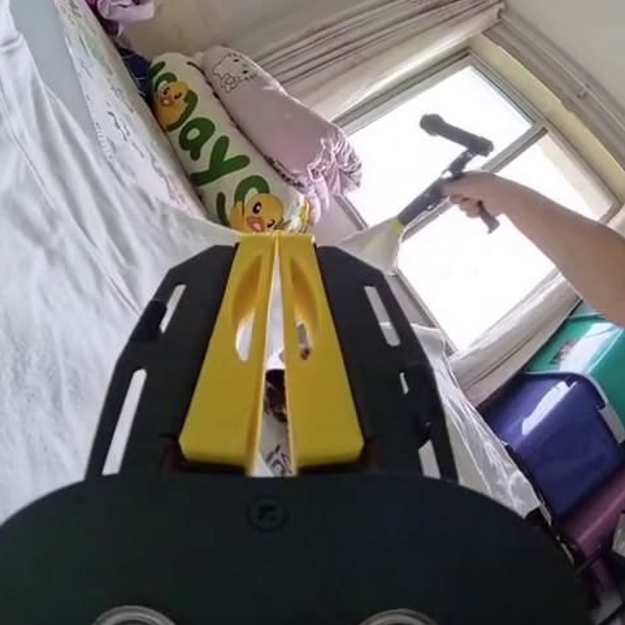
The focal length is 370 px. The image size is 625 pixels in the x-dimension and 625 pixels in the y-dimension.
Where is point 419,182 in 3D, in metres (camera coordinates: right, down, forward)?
(0.704, -0.807, 2.208)

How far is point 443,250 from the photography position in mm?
2154

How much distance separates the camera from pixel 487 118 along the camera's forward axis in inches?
89.87

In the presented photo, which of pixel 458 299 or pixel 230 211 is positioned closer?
pixel 230 211

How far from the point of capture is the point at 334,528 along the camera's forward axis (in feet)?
0.174

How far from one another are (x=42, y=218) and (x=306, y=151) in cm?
118.9

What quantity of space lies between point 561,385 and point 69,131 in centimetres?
163.0

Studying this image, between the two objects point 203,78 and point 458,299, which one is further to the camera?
point 458,299

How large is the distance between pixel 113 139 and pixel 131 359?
54.3 centimetres

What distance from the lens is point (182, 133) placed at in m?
1.237

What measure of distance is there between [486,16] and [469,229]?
5.481ft

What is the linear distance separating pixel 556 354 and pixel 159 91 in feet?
7.009

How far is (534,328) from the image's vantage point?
65.23 inches

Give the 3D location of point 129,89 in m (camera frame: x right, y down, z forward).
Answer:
(-0.637, -0.750, 0.996)

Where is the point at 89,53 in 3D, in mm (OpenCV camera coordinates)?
(-541, -598, 619)

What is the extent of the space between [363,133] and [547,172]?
1.398 m

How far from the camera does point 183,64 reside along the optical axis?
4.334ft

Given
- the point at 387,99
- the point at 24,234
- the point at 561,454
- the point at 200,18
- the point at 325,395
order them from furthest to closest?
the point at 387,99, the point at 200,18, the point at 561,454, the point at 24,234, the point at 325,395

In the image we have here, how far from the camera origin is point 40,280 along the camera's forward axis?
14.2 centimetres

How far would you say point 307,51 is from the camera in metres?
1.918

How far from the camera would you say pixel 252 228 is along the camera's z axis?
1.238 meters

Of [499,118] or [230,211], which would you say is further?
[499,118]

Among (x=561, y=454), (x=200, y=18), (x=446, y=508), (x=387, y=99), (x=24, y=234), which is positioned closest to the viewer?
(x=446, y=508)
